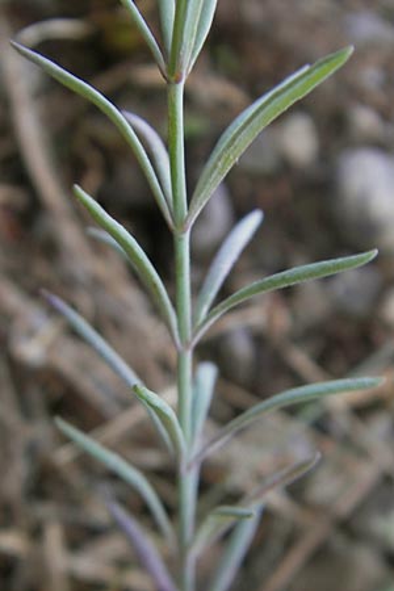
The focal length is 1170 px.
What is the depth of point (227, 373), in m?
0.27
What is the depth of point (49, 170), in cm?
27.5
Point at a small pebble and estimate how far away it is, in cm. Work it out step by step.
Position in the image: (298, 139)
Edge pixels: (294, 113), (302, 167)
Size in pixels = √((302 − 294)² + (167 − 113)²) = 55 px
True size ≈ 1.4 cm
Depth = focal length × true size / size in pixels = 1170 × 1.4 / 55 = 29.8 cm
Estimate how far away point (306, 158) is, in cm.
29.0
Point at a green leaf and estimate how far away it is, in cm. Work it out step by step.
Position in the image: (284, 403)
Edge pixels: (189, 464), (378, 378)
Size in pixels = √((378 − 189)² + (464 − 378)²) = 208 px
True size ≈ 2.6 cm
Depth = focal length × true size / size in pixels = 1170 × 2.6 / 208 = 14.6 cm
